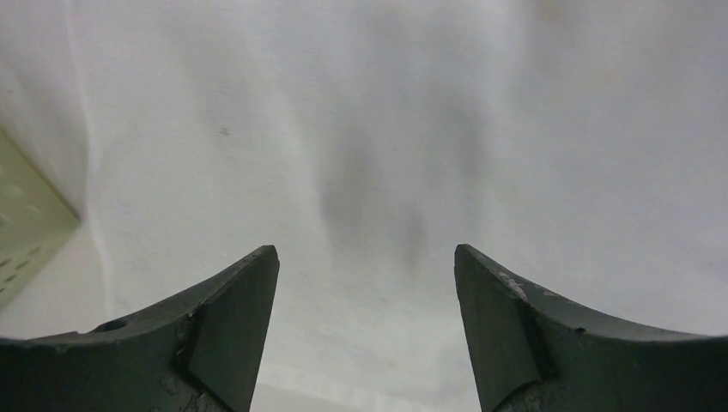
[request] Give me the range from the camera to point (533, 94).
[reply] I'd say 15.3 centimetres.
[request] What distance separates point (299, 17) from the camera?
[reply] 16.5 centimetres or so.
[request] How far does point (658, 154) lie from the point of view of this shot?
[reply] Depth: 14.9 centimetres.
